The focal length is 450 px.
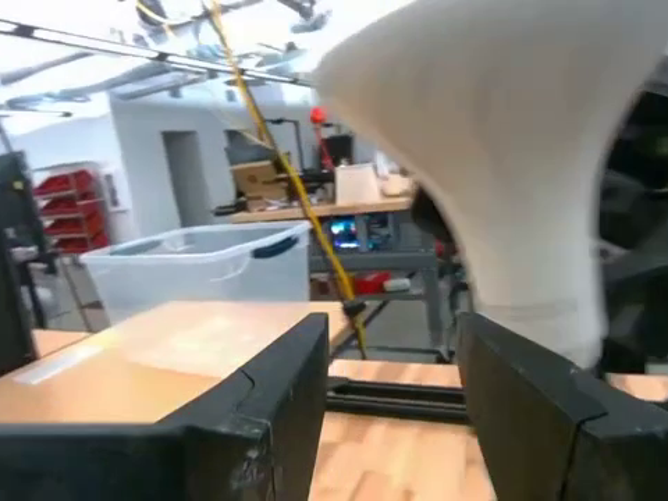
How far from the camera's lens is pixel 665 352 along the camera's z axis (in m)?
0.192

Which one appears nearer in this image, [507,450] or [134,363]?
[507,450]

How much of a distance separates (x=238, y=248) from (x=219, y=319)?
6.12 inches

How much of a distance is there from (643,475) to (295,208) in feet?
8.175

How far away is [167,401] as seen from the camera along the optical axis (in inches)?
33.09

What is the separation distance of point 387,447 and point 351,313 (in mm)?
427

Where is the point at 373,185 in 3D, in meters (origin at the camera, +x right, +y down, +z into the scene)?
(0.212, -0.339, 2.367)

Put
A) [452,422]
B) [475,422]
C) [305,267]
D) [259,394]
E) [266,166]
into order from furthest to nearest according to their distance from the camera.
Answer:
1. [266,166]
2. [305,267]
3. [452,422]
4. [475,422]
5. [259,394]

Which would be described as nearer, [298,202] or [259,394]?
[259,394]

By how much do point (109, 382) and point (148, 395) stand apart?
146 millimetres

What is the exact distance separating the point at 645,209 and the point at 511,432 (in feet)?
0.675

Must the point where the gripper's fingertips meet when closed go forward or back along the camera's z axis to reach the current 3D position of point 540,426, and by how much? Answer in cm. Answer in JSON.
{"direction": "back", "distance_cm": 4.2}

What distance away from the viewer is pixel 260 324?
913mm

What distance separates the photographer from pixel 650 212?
0.734 feet

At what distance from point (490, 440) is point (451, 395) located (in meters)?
0.708

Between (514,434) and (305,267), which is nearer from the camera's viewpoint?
(514,434)

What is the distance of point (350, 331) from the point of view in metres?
1.060

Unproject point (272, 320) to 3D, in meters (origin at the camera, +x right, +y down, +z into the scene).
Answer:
(-0.125, 0.144, 0.931)

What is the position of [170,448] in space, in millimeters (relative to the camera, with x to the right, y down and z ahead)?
(-13, 15, 35)

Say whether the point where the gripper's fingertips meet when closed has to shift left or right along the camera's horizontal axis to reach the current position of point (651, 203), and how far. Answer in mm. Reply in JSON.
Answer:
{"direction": "right", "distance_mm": 150}

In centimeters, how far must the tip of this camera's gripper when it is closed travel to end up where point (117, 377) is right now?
103.2

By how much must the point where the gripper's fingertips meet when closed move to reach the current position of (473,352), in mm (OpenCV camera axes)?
(13, 1, -17)

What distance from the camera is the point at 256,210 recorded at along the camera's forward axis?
8.958 feet

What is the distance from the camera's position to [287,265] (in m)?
0.941

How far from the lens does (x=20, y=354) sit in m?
1.077

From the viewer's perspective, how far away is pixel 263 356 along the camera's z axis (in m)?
0.078

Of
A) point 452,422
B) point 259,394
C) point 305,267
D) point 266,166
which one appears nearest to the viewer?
point 259,394
